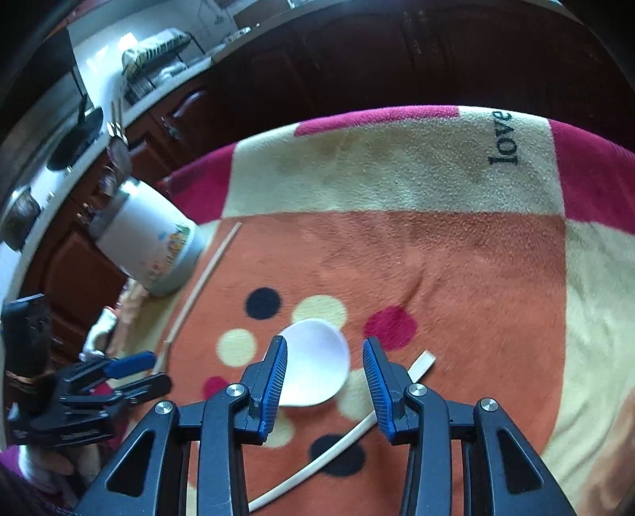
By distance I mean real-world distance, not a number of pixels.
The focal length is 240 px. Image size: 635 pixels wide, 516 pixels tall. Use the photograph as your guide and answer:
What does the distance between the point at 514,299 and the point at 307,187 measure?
0.629 feet

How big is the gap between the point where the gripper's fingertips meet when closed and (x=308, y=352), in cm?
2.2

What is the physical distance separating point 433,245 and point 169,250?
0.250 meters

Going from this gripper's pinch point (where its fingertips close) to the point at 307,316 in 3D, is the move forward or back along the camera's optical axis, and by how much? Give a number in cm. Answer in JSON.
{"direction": "forward", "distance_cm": 3.9}

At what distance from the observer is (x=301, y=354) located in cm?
14.9

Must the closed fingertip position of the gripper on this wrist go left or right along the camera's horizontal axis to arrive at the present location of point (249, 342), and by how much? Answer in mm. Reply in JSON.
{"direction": "left", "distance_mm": 54}

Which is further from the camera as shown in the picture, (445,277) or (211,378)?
(211,378)

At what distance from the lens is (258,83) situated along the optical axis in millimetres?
739

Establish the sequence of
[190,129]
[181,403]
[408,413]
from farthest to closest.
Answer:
[190,129]
[181,403]
[408,413]

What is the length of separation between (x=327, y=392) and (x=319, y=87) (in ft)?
3.201

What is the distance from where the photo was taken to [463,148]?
14.3 cm

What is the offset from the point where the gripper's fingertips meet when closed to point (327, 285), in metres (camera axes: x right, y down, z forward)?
(0.005, -0.033, 0.044)

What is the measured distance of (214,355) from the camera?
18.3 centimetres

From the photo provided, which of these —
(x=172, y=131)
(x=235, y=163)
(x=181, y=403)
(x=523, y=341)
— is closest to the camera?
(x=523, y=341)

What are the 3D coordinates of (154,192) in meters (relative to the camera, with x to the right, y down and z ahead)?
(-0.184, -0.100, 0.215)

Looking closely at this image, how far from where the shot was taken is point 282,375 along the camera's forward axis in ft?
0.343

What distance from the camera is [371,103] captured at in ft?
2.297

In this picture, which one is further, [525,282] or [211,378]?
[211,378]

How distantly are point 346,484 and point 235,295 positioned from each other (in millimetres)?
171

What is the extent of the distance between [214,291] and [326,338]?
132 millimetres

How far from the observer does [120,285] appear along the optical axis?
636 mm

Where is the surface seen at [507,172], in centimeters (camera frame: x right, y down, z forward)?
(13.8, -8.0, 12.7)

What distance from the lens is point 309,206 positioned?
0.698 ft

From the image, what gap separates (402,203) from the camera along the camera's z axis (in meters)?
0.170

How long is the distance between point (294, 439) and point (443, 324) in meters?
0.113

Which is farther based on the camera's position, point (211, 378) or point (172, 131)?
point (172, 131)

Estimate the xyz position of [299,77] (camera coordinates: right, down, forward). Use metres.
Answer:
(-0.075, -0.766, 0.681)
